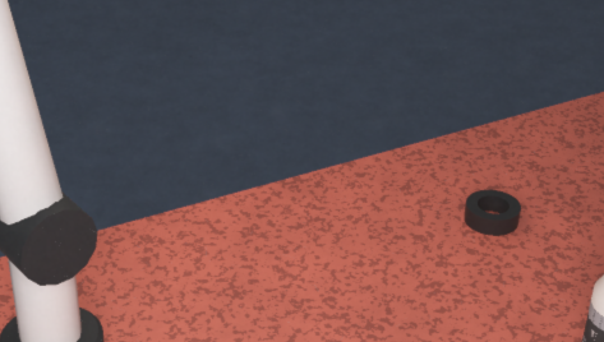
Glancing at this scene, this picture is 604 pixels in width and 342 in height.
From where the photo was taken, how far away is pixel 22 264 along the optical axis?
0.826 meters

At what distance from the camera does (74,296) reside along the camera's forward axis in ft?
2.942

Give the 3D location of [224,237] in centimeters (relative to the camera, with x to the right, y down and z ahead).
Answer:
(-7.7, 6.6, 110.5)

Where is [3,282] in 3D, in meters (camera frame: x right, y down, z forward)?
(-0.279, 0.104, 1.035)

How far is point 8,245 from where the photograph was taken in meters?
0.836

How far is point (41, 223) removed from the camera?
82.1 cm

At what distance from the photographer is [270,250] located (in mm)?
1089

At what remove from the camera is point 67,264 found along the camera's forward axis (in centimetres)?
85.5

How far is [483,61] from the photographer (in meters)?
2.929

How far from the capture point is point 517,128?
1.302 m

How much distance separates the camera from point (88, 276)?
1047mm
